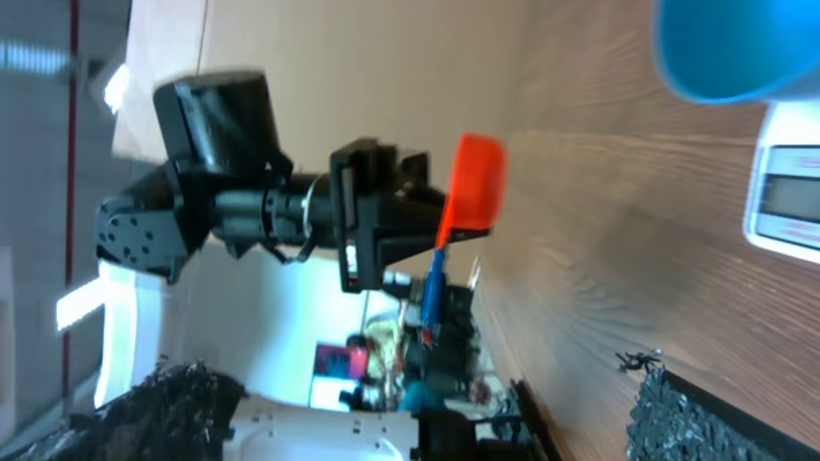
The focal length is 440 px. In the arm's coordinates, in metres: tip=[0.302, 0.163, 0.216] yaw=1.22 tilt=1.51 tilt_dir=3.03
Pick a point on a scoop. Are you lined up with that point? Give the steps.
Scoop: at (476, 183)
Where the gripper would land if lowered straight down: right of the picture
Error right in the picture ≈ -0.059 m
Error up in the picture ≈ 0.187 m
Picture right, in the arm's axes = (cos(yaw), sin(yaw)) = (cos(1.22), sin(1.22)) = (0.344, 0.939)
Picture up, in the arm's axes = (-sin(yaw), cos(yaw)) = (-0.939, 0.344)
Move = error right × picture right + error up × picture up = -0.059 × (0.344, 0.939) + 0.187 × (-0.939, 0.344) = (-0.196, 0.009) m
New position = tip + move = (0.302, 0.163) + (-0.196, 0.009) = (0.106, 0.172) m
Distance to move = √((-0.196)² + 0.009²) = 0.196 m
Lined up (within 0.02 m)? 0.196 ≥ 0.02, so no
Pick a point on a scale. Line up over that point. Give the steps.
Scale: at (811, 189)
Where the gripper would land if lowered straight down: right of the picture
Error right in the picture ≈ 0.009 m (measured parallel to the ground, though from here the point appears left of the landing spot)
Error up in the picture ≈ 0.146 m
Picture right, in the arm's axes = (cos(yaw), sin(yaw)) = (cos(1.22), sin(1.22)) = (0.344, 0.939)
Picture up, in the arm's axes = (-sin(yaw), cos(yaw)) = (-0.939, 0.344)
Move = error right × picture right + error up × picture up = 0.009 × (0.344, 0.939) + 0.146 × (-0.939, 0.344) = (-0.134, 0.059) m
New position = tip + move = (0.302, 0.163) + (-0.134, 0.059) = (0.168, 0.222) m
Distance to move = √((-0.134)² + 0.059²) = 0.146 m
Lined up already (within 0.02 m)? 0.146 ≥ 0.02, so no
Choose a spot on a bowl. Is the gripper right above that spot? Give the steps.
Bowl: at (757, 41)
Where the gripper would land if lowered straight down: right of the picture
Error right in the picture ≈ 0.062 m (measured parallel to the ground, though from here the point appears left of the landing spot)
Error up in the picture ≈ 0.213 m
Picture right, in the arm's axes = (cos(yaw), sin(yaw)) = (cos(1.22), sin(1.22)) = (0.344, 0.939)
Picture up, in the arm's axes = (-sin(yaw), cos(yaw)) = (-0.939, 0.344)
Move = error right × picture right + error up × picture up = 0.062 × (0.344, 0.939) + 0.213 × (-0.939, 0.344) = (-0.179, 0.131) m
New position = tip + move = (0.302, 0.163) + (-0.179, 0.131) = (0.123, 0.294) m
Distance to move = √((-0.179)² + 0.131²) = 0.222 m
Lined up (within 0.02 m)? 0.222 ≥ 0.02, so no
